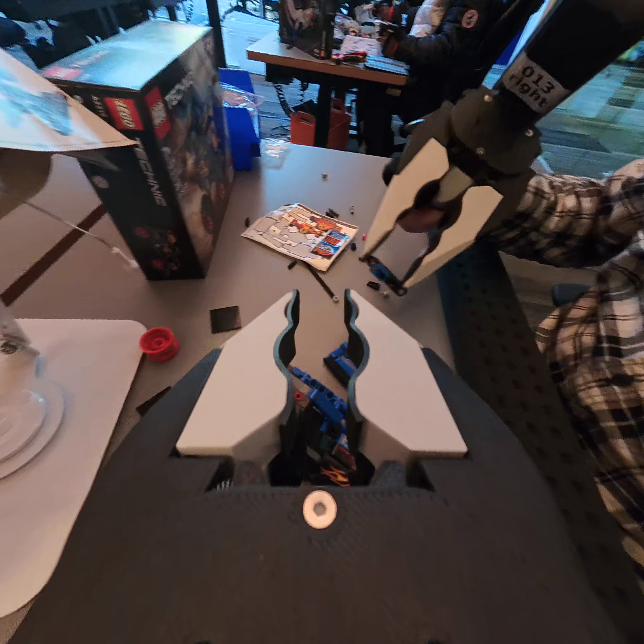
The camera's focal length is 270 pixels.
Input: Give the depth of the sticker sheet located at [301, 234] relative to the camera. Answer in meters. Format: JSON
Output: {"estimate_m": 0.41}
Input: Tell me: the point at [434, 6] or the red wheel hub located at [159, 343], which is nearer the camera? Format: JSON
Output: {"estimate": "red wheel hub located at [159, 343]"}
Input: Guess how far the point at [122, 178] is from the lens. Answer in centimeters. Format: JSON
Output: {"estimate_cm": 24}
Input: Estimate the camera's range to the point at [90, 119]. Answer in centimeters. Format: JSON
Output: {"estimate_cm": 19}
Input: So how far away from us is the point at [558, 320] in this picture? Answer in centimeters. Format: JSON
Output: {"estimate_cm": 35}
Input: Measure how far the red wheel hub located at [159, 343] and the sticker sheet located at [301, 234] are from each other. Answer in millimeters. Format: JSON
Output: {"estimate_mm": 246}
